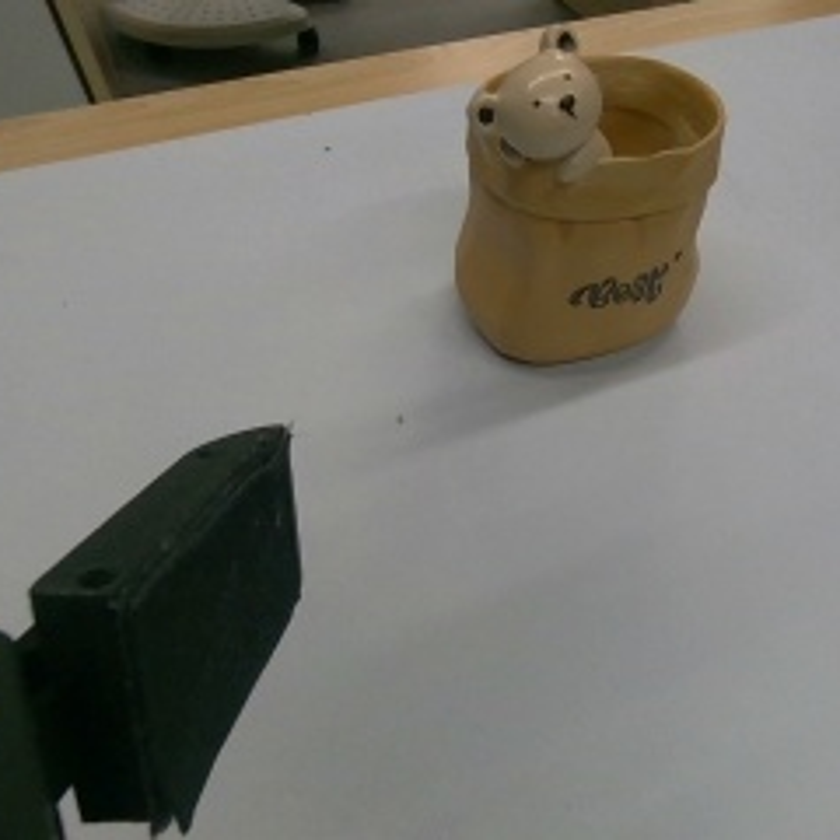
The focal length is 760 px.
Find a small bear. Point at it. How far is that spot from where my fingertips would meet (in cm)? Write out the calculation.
Where the fingertips would meet: pixel (587, 469), depth ≈ 11.4 cm
Small bear: pixel (533, 113), depth ≈ 19.1 cm
Ahead = object depth - fingertip depth = 19.1 - 11.4 = 7.7 cm
Right of the fingertips ≈ -0.7 cm
Down from the fingertips ≈ -8.5 cm
Straight-line distance = √(ahead² + right² + down²) = √(7.7² + (-0.7)² + (-8.5)²) = 11.5 cm
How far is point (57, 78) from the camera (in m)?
1.170
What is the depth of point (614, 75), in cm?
25.4
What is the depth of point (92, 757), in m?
0.066
